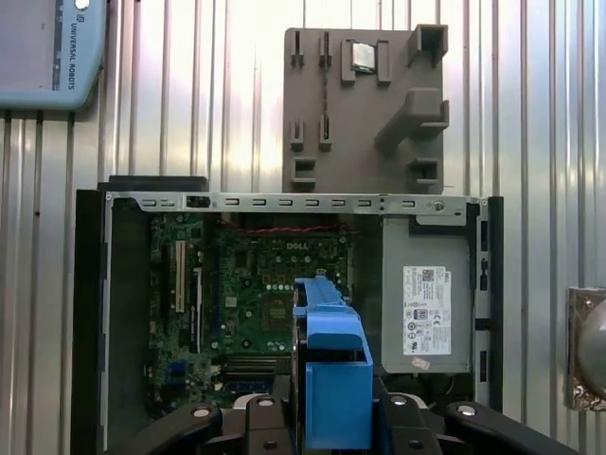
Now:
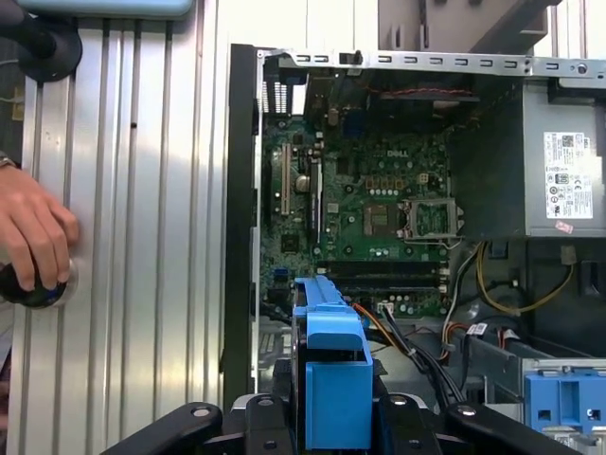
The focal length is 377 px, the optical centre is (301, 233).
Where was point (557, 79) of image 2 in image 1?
[414, 216]
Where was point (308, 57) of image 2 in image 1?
[153, 201]
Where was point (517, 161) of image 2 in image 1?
[379, 293]
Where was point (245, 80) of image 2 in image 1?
[91, 226]
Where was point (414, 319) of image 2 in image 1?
hidden
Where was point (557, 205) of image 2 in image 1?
[414, 341]
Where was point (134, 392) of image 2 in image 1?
out of view
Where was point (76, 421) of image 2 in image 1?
out of view
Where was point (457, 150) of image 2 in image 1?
[356, 244]
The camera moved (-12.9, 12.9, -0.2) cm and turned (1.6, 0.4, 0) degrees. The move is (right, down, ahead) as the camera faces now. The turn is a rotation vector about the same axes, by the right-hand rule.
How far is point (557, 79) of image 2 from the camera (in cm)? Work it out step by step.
In image 1: (414, 216)
Lens distortion: small
With the camera's turn undone = (414, 216) rotated by (-1.6, -0.4, 0) degrees = (411, 227)
Disparity in y = 227 − 79 = 148 px
Pixels from centre = 227 − 233 = -6 px
Depth = (focal length × move down − pixels from centre × move ahead) / disparity = (377 × 12.9 − (-6) × (-0.2)) / 148 = (4863.3 − 1.2) / 148 = 4862.1 / 148 = 32.9 cm
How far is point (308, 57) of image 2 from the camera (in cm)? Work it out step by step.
In image 1: (153, 201)
Lens distortion: small
With the camera's turn undone = (153, 201) rotated by (-1.6, -0.4, 0) degrees = (150, 212)
Disparity in x = 150 − 308 = -158 px
Pixels from centre = 150 − 301 = -151 px
Depth = (focal length × move right − pixels from centre × move ahead) / disparity = (377 × (-12.9) − (-151) × (-0.2)) / (-158) = (-4863.3 − 30.2) / (-158) = -4893.5 / (-158) = 31.0 cm
